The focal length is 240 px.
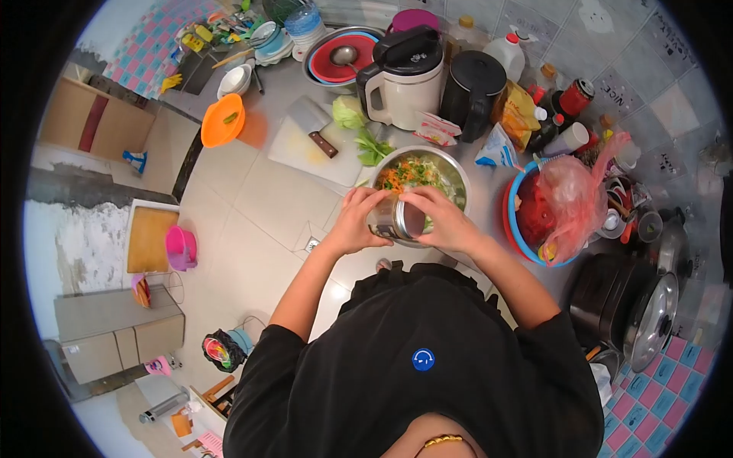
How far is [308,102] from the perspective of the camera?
749mm

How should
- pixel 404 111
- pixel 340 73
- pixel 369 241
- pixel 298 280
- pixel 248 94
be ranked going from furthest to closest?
pixel 248 94 → pixel 340 73 → pixel 404 111 → pixel 369 241 → pixel 298 280

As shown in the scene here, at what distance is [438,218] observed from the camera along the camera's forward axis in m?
0.379

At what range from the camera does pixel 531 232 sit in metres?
0.489

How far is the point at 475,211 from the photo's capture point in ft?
2.348

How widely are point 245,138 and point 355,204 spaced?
677 millimetres

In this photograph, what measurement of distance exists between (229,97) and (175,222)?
6.719 ft

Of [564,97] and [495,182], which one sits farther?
[495,182]

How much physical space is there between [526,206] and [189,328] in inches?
122.56

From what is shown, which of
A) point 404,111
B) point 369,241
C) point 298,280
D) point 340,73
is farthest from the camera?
point 340,73

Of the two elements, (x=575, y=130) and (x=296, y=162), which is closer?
(x=575, y=130)

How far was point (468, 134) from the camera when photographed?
19.57 inches

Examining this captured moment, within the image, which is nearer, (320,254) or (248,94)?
(320,254)

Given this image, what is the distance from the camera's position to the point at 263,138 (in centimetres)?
73.8

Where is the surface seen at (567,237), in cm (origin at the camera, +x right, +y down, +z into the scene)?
(37.2, 1.4, 36.4)

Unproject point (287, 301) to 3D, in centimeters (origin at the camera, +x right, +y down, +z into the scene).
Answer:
(-16.9, 12.7, 37.8)

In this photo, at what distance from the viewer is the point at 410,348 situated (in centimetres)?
23.0

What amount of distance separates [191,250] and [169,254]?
1.312ft

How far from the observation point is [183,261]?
1.570m

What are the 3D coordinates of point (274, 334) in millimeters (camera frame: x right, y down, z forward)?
(-185, 177, 339)

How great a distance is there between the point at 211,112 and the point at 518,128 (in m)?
1.125

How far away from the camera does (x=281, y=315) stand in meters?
0.364

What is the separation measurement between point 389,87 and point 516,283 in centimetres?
51.3
